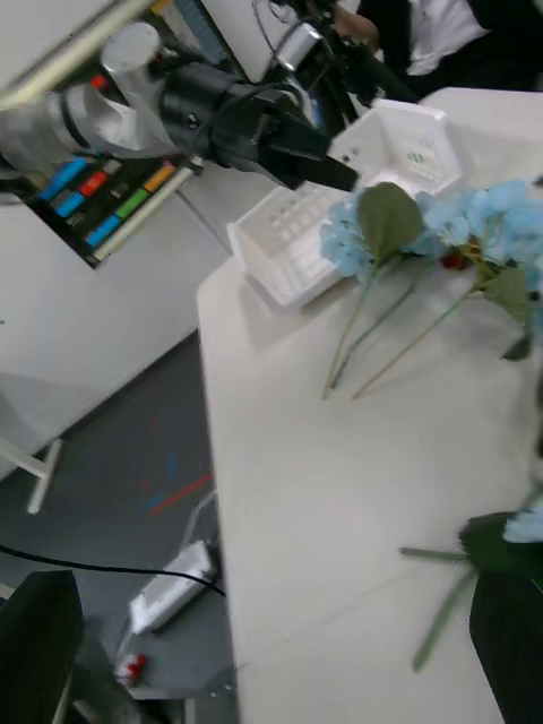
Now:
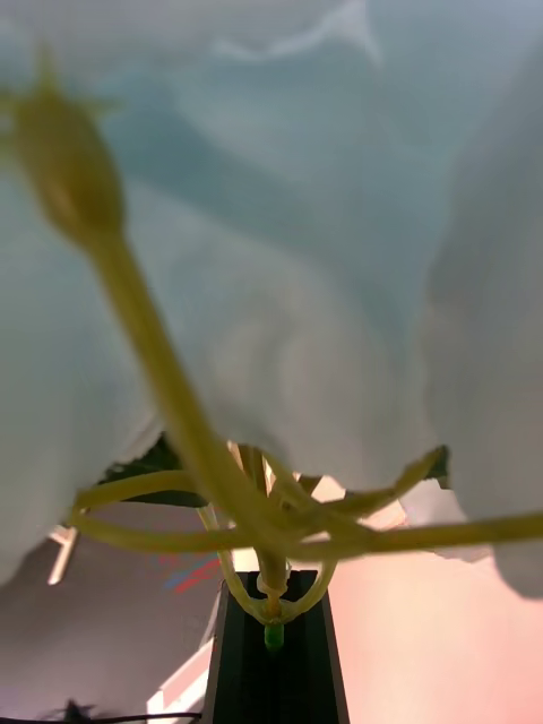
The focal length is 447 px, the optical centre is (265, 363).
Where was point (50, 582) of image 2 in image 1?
[30, 511]
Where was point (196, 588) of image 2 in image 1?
[173, 507]
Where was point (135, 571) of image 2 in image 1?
[113, 497]
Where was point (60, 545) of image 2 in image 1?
[37, 478]
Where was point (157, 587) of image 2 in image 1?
[135, 509]
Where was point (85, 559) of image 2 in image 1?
[63, 489]
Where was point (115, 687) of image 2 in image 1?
[99, 596]
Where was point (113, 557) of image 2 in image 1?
[91, 485]
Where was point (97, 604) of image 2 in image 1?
[77, 528]
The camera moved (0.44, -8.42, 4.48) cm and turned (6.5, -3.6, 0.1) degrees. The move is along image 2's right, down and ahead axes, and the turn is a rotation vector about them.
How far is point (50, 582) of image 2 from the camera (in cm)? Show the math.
Same point in image 1: (30, 511)
Lens distortion: small
Corrected for the turn = (30, 511) rotated by (-6.5, 3.6, -0.1) degrees = (56, 564)
Shift in y = 564 - 582 = -18 px
Pixels from centre = 564 - 363 = 201 px
Depth = (focal length * move down - pixels from centre * move ahead) / shift = (447 * (-8.42) - 201 * 4.48) / (-18) = (-3763.74 - 900.48) / (-18) = -4664.22 / (-18) = 259.1 cm
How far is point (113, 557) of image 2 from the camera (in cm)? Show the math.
Same point in image 1: (91, 485)
Lens distortion: small
Corrected for the turn = (91, 485) rotated by (-6.5, 3.6, -0.1) degrees = (117, 538)
Shift in y = 538 - 557 = -19 px
Pixels from centre = 538 - 363 = 175 px
Depth = (focal length * move down - pixels from centre * move ahead) / shift = (447 * (-8.42) - 175 * 4.48) / (-19) = (-3763.74 - 784) / (-19) = -4547.74 / (-19) = 239.4 cm
